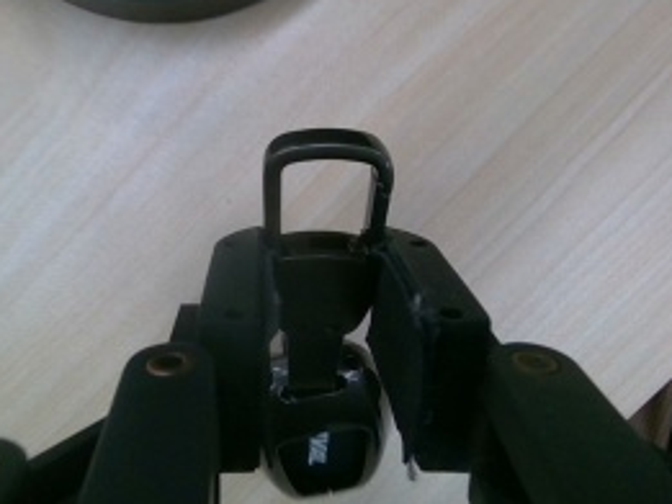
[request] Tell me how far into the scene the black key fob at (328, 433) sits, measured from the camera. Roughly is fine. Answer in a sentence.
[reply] It's 4 inches away.
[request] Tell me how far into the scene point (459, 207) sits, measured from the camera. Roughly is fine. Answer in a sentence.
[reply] It's 8 inches away.
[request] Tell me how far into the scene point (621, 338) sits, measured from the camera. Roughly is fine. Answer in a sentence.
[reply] It's 9 inches away.
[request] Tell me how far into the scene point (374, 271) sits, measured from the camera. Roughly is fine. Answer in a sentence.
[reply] It's 4 inches away.
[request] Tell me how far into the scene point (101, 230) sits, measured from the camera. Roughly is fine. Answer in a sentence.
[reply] It's 7 inches away.
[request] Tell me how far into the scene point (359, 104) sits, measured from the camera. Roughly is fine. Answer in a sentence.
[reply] It's 7 inches away.
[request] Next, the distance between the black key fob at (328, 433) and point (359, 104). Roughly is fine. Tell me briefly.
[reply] Looks like 5 inches.
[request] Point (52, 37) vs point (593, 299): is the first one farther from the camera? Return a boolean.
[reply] False
